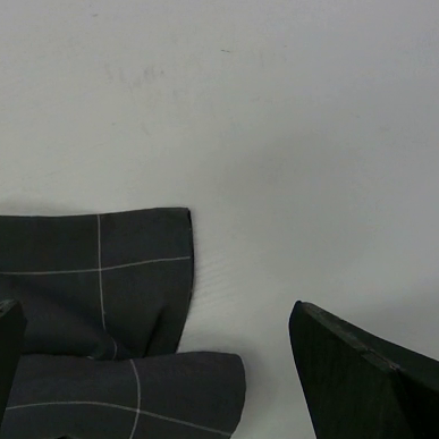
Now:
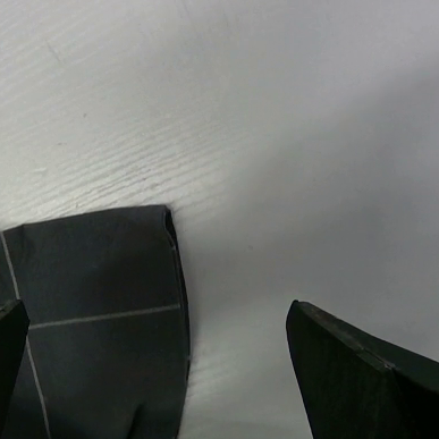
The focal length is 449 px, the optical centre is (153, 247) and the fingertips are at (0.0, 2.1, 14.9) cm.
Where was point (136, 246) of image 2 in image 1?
[170, 226]
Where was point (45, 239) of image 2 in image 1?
[121, 221]
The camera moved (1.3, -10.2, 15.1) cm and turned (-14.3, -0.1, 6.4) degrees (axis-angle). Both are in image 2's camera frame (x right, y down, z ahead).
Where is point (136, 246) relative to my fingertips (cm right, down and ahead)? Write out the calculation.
Same point in image 1: (170, 226)
Lens distortion: small
With the camera's turn undone = (170, 226) rotated by (14.3, 0.1, -6.4) degrees = (163, 108)
Shift in y = 108 − 246 = -138 px
Pixels from centre = 108 − 247 = -139 px
Depth = (focal length × move down − pixels from centre × move ahead) ÷ shift = (449 × (-10.2) − (-139) × 15.1) ÷ (-138) = (-4579.8 − (-2098.9)) ÷ (-138) = -2480.9 ÷ (-138) = 18.0 cm
Right of the camera = (x − centre x) × depth ÷ focal length = (136 − 153) × 18.0 ÷ 449 = -0.7 cm
Down from the camera = (y − centre y) × depth ÷ focal length = (246 − 247) × 18.0 ÷ 449 = 0.0 cm
From the fingertips = (right, down, depth) − fingertips = (-0.7, 0.0, 18.0) − (0.0, 2.1, 14.9) = (-0.7, -2.1, 3.1) cm
Between the fingers? no
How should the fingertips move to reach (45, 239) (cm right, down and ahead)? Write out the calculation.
Same point in image 1: (121, 221)
Lens distortion: small
With the camera's turn undone = (121, 221) rotated by (14.3, 0.1, -6.4) degrees = (111, 109)
Shift in y = 109 − 239 = -130 px
Pixels from centre = 109 − 247 = -138 px
Depth = (focal length × move down − pixels from centre × move ahead) ÷ shift = (449 × (-10.2) − (-138) × 15.1) ÷ (-130) = (-4579.8 − (-2083.8)) ÷ (-130) = -2496 ÷ (-130) = 19.2 cm
Right of the camera = (x − centre x) × depth ÷ focal length = (45 − 153) × 19.2 ÷ 449 = -4.6 cm
Down from the camera = (y − centre y) × depth ÷ focal length = (239 − 247) × 19.2 ÷ 449 = -0.3 cm
From the fingertips = (right, down, depth) − fingertips = (-4.6, -0.3, 19.2) − (0.0, 2.1, 14.9) = (-4.6, -2.4, 4.3) cm
Between the fingers? no
